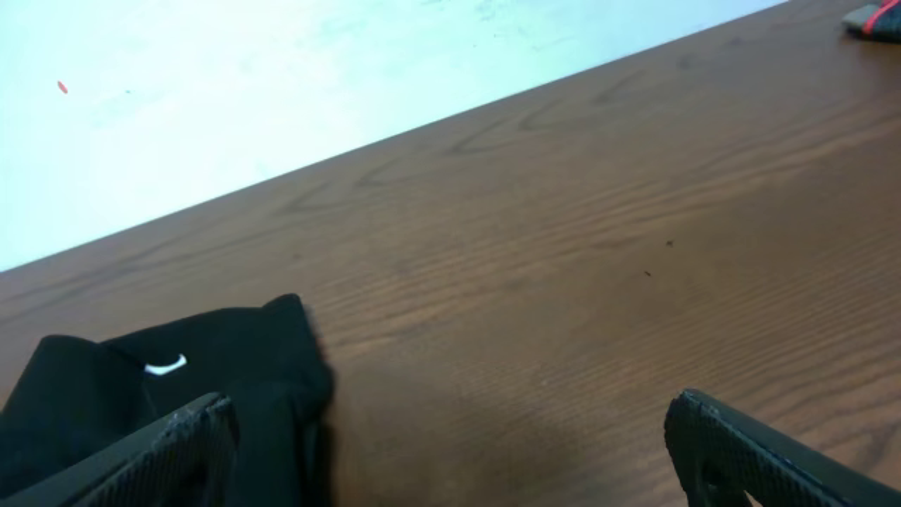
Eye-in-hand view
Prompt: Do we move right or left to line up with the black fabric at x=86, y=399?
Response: left

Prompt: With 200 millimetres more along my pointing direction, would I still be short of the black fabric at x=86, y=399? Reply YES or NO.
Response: NO

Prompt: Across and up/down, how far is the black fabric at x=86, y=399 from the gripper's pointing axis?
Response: 212 millimetres left; 118 millimetres down

